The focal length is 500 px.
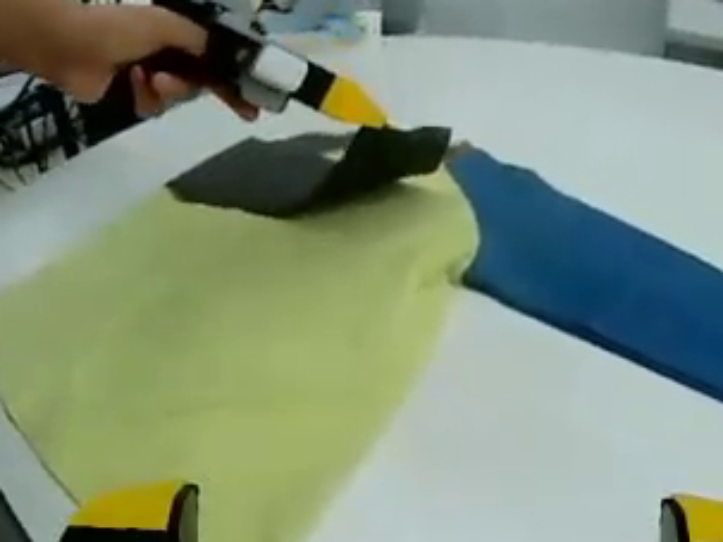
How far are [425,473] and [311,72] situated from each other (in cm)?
24.2

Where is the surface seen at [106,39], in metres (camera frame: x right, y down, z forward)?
(-0.167, -0.145, 0.269)

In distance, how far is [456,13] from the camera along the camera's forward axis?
7.937ft

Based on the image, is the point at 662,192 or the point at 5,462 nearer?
the point at 5,462

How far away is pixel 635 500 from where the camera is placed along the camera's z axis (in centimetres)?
17.0

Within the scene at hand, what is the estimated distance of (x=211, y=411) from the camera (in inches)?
9.59

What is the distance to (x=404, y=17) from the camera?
2.13 metres

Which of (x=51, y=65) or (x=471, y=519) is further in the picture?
(x=51, y=65)

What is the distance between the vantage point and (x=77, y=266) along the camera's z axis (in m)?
0.39

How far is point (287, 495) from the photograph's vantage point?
0.20 metres

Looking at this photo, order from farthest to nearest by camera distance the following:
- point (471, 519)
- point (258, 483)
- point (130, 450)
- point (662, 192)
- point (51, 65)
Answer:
1. point (662, 192)
2. point (51, 65)
3. point (130, 450)
4. point (258, 483)
5. point (471, 519)

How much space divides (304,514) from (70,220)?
442 mm

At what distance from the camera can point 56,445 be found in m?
0.23

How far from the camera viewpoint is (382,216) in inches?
15.22

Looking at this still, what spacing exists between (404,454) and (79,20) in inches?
12.48

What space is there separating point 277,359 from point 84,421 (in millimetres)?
120

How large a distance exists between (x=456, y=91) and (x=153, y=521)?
0.70 meters

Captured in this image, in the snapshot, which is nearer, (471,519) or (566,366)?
(471,519)

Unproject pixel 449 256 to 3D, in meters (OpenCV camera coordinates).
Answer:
(0.056, -0.009, 0.315)

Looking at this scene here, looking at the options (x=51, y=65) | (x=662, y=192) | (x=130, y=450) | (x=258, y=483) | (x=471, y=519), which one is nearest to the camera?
(x=471, y=519)

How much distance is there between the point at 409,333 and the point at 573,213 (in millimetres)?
179

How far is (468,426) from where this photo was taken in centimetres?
22.0

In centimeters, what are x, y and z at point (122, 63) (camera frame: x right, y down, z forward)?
(-15.9, -13.4, 28.4)
